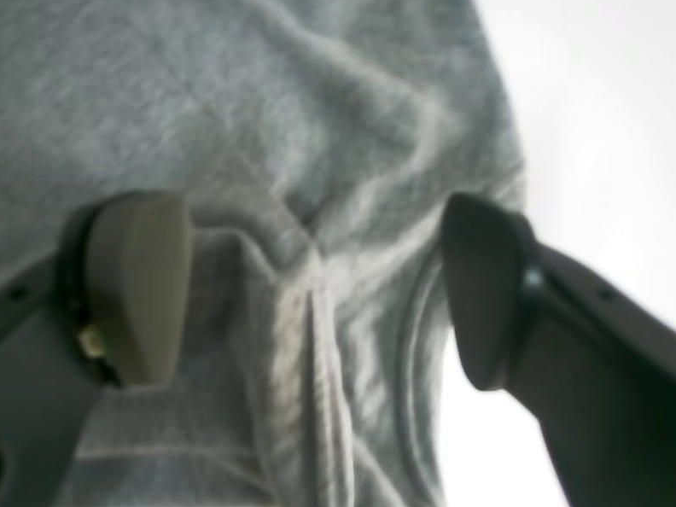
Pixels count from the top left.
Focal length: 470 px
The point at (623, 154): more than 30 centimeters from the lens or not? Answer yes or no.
No.
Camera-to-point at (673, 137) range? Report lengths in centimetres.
23.1
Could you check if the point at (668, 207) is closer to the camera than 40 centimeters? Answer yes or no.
Yes.
